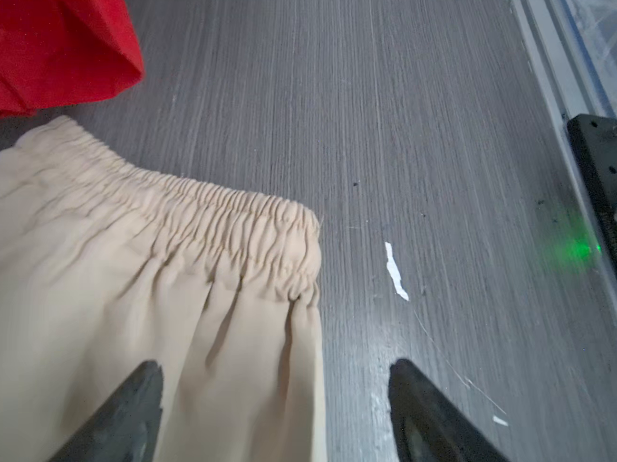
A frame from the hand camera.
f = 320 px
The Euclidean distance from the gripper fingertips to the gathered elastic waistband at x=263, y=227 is 3.6 in.
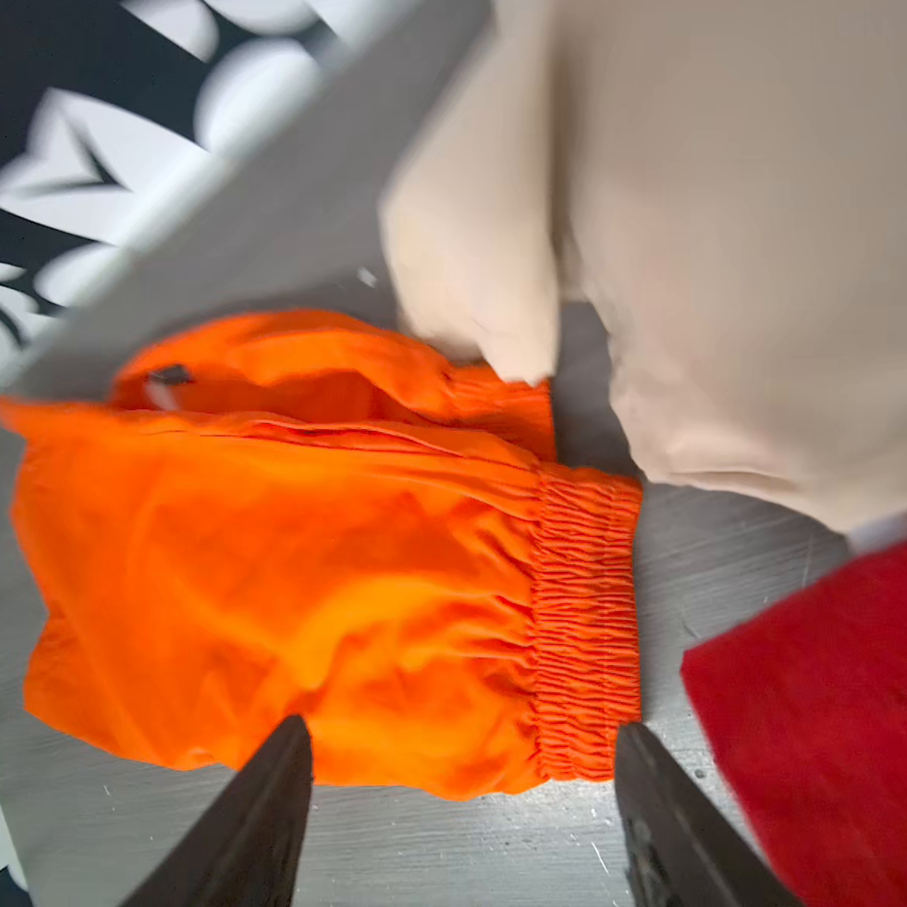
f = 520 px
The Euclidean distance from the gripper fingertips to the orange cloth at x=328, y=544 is 8.9 in.
